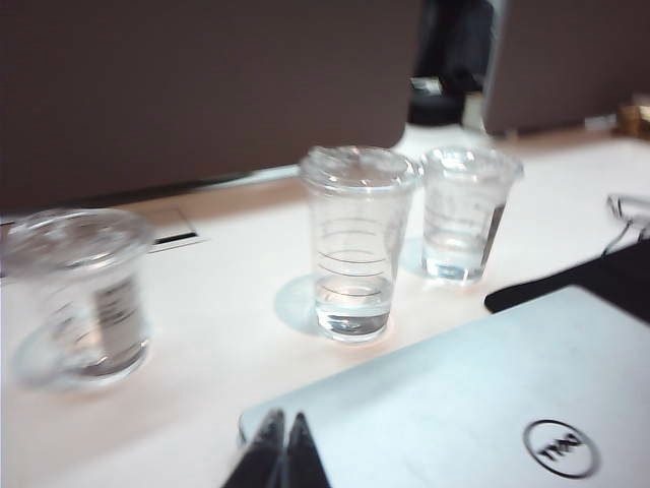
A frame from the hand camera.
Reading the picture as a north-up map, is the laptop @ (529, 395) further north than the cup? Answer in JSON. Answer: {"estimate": "no"}
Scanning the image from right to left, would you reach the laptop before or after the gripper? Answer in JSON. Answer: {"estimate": "before"}
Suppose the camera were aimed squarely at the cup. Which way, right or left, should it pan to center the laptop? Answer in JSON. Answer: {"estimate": "right"}
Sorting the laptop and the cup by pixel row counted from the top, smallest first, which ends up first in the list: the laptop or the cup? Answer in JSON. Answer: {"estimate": "the cup"}
